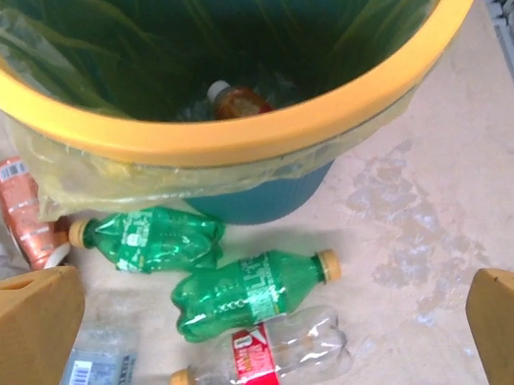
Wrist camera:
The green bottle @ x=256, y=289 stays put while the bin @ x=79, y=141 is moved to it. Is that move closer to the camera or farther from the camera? farther
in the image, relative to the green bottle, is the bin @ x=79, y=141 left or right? left
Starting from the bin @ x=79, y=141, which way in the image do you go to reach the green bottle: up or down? down
